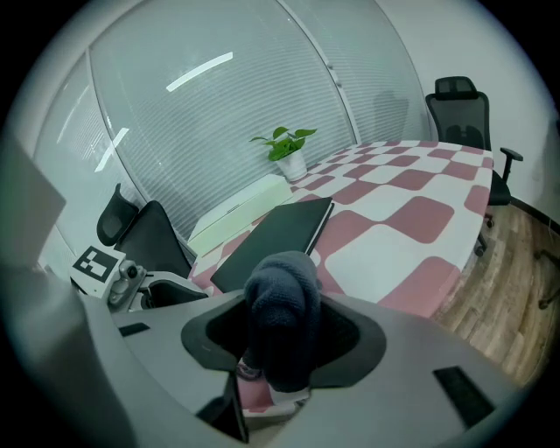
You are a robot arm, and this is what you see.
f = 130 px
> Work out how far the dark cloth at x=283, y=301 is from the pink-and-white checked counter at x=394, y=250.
0.124 m
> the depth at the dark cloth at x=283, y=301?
0.070 m
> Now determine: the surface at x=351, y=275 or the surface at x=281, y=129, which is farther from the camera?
the surface at x=281, y=129
